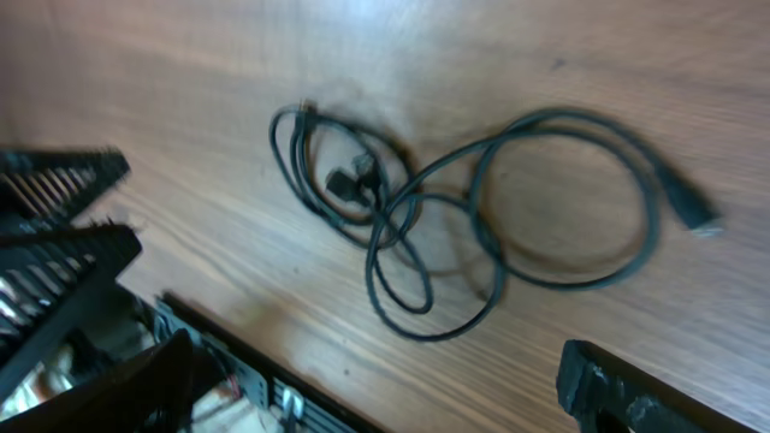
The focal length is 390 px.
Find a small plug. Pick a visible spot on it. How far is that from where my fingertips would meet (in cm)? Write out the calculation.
Where the fingertips would meet: at (380, 358), depth ≈ 9.5 cm
Small plug: at (693, 208), depth ≈ 21.2 cm
Ahead = object depth - fingertip depth = 21.2 - 9.5 = 11.7 cm
Right of the fingertips ≈ 17.1 cm
Down from the fingertips ≈ -3.9 cm
Total distance = √(ahead² + right² + down²) = √(11.7² + 17.1² + (-3.9)²) = 21.1 cm
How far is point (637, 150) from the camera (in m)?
0.22
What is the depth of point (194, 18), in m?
0.37
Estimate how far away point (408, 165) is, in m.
0.30
